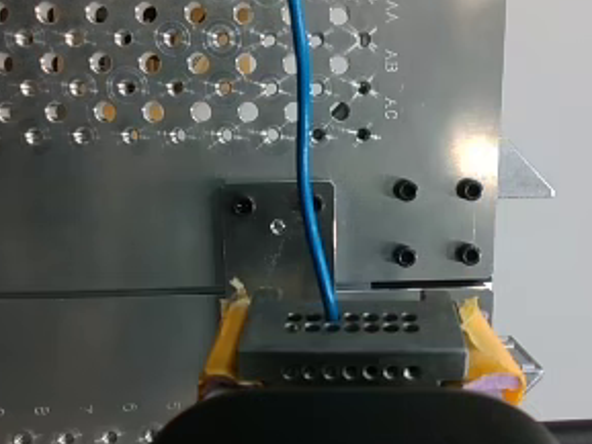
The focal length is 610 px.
Operator: Report the depth value at point (x=525, y=39).
A: 11 inches
B: 5 inches
Robot: A: 11 inches
Operator: Can you tell how far point (x=556, y=350) is from the camera?
A: 13 inches
B: 8 inches
Robot: A: 13 inches
Operator: What depth does the camera see point (x=267, y=154) at?
A: 17 inches
B: 26 inches
C: 11 inches
D: 7 inches
Robot: C: 11 inches
Operator: What distance separates point (x=554, y=170) from the camera?
A: 19 inches
B: 12 inches
C: 7 inches
Robot: B: 12 inches
Operator: the depth at point (x=50, y=7)?
A: 6 inches
B: 10 inches
Robot: B: 10 inches
Operator: Quick one: depth of point (x=273, y=117)?
A: 7 inches
B: 5 inches
C: 15 inches
D: 11 inches
Robot: D: 11 inches
Operator: Give me the range from the camera to point (x=234, y=60).
A: 18 inches
B: 10 inches
Robot: B: 10 inches
